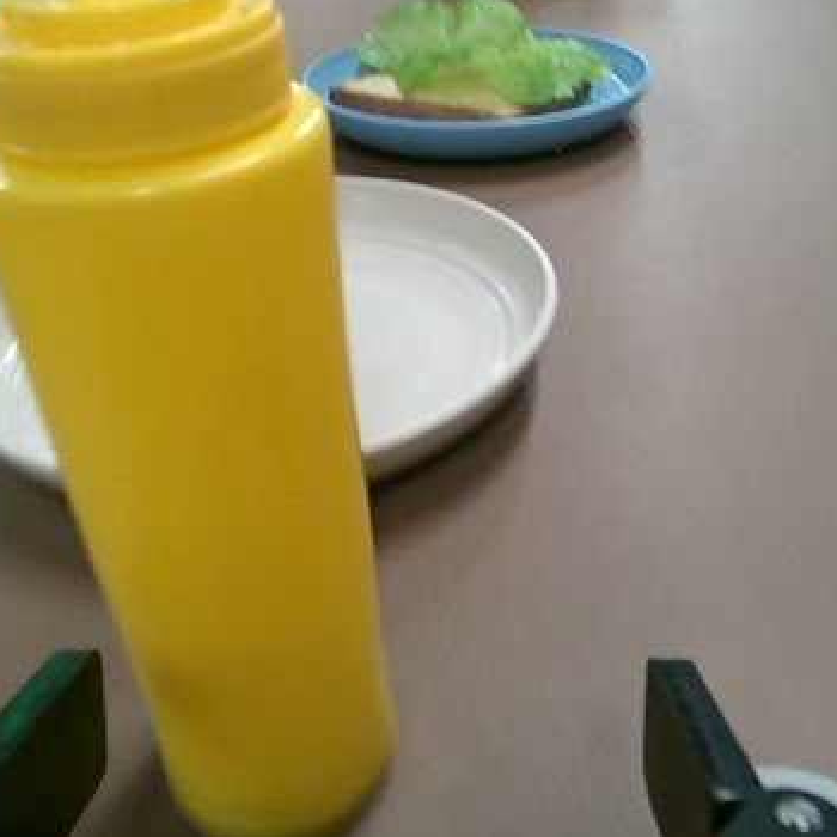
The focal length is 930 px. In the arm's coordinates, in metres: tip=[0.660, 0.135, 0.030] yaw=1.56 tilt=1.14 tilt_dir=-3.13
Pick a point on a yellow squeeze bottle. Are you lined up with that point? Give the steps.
Yellow squeeze bottle: pixel (147, 180)
Spot straight below the gripper: (400, 806)
Gap right in the picture ≈ -0.020 m
Gap up in the picture ≈ -0.004 m
Picture right, in the arm's axes = (cos(yaw), sin(yaw)) = (cos(1.56), sin(1.56)) = (0.011, 1.000)
Picture up, in the arm's axes = (-sin(yaw), cos(yaw)) = (-1.000, 0.011)
Move = gap right * picture right + gap up * picture up = -0.020 * (0.011, 1.000) + (-0.004) * (-1.000, 0.011) = (0.004, -0.020) m
New position = tip + move = (0.660, 0.135) + (0.004, -0.020) = (0.664, 0.115) m
Distance to move = sqrt(0.004^2 + (-0.020)^2) = 0.02040 m
Lined up (within 0.02 m)? 0.02040 >= 0.02, so no
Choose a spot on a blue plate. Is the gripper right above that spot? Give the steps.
Blue plate: pixel (546, 132)
Spot straight below the gripper: (400, 806)
Gap right in the picture ≈ 0.065 m
Gap up in the picture ≈ 0.334 m
Picture right, in the arm's axes = (cos(yaw), sin(yaw)) = (cos(1.56), sin(1.56)) = (0.011, 1.000)
Picture up, in the arm's axes = (-sin(yaw), cos(yaw)) = (-1.000, 0.011)
Move = gap right * picture right + gap up * picture up = 0.065 * (0.011, 1.000) + 0.334 * (-1.000, 0.011) = (-0.333, 0.069) m
New position = tip + move = (0.660, 0.135) + (-0.333, 0.069) = (0.327, 0.204) m
Distance to move = sqrt((-0.333)^2 + 0.069^2) = 0.340 m
Lined up (within 0.02 m)? 0.340 >= 0.02, so no
